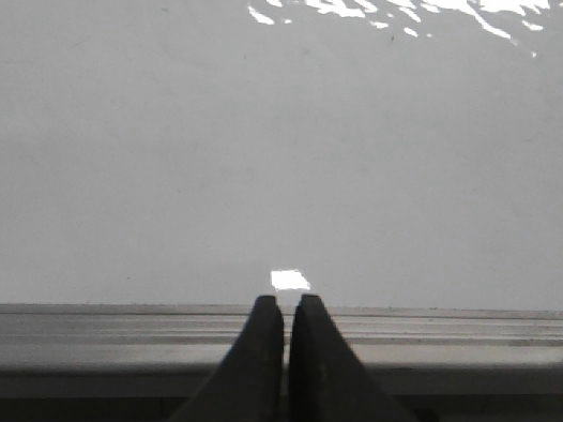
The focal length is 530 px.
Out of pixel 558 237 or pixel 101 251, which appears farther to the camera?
pixel 558 237

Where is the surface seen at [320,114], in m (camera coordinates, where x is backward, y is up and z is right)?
(-0.174, 0.032, 0.013)

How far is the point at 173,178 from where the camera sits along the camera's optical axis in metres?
0.166

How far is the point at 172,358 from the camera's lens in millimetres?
153

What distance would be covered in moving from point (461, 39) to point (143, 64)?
109 millimetres

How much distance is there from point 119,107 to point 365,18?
87 millimetres

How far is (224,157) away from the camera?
0.169 metres

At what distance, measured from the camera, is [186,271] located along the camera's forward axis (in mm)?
165

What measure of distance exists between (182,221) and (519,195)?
0.378 feet

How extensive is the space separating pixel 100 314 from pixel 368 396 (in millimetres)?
102

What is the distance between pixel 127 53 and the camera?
0.166 meters

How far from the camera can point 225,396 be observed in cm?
7.6

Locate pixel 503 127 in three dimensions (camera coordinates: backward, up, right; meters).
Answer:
(-0.183, 0.029, 0.078)

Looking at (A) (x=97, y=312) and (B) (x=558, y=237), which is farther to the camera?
(B) (x=558, y=237)

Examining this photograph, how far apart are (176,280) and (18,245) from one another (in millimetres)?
46

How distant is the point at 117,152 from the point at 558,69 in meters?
0.156

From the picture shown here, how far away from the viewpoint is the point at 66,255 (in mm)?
160

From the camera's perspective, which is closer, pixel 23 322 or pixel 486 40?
pixel 23 322

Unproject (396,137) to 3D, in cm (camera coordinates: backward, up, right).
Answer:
(-17.7, 2.5, 3.9)

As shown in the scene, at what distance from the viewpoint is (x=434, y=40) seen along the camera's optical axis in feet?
0.595

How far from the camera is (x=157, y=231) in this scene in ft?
0.539
